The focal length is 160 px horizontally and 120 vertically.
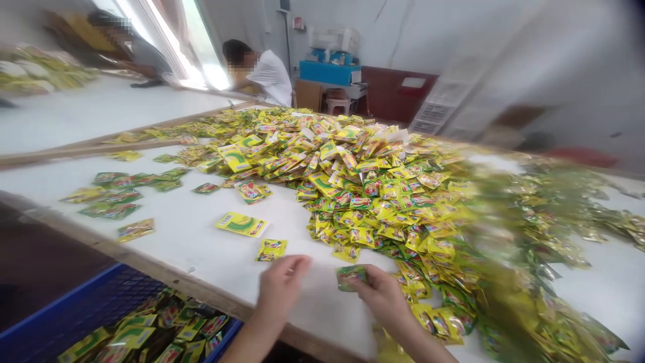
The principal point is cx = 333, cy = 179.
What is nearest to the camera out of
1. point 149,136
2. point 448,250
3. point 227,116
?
point 448,250

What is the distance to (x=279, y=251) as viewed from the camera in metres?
0.375

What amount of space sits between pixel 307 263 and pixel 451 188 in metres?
0.439

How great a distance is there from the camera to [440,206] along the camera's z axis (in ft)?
1.342

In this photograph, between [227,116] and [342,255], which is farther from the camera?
[227,116]

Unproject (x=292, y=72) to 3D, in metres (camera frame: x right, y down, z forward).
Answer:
(-0.772, -2.681, 3.016)

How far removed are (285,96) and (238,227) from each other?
5.831 ft

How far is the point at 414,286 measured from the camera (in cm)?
33.6

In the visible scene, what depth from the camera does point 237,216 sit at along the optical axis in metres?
0.420

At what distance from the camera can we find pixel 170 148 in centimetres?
66.5

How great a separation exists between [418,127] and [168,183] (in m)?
2.974

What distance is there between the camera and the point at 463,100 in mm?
2012

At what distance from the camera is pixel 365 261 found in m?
0.378

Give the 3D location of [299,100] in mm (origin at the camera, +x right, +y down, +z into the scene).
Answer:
(-575, -1794, 2763)

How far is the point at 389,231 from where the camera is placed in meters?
0.377

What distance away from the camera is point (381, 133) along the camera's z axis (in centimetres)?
45.0

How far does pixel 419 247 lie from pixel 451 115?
9.154 ft

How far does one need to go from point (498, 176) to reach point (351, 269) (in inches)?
29.57

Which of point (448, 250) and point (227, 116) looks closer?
point (448, 250)

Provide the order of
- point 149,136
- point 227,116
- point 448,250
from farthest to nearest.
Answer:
1. point 227,116
2. point 149,136
3. point 448,250

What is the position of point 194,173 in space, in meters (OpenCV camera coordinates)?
(-0.483, -0.020, 0.557)

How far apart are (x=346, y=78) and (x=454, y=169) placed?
2.693 m
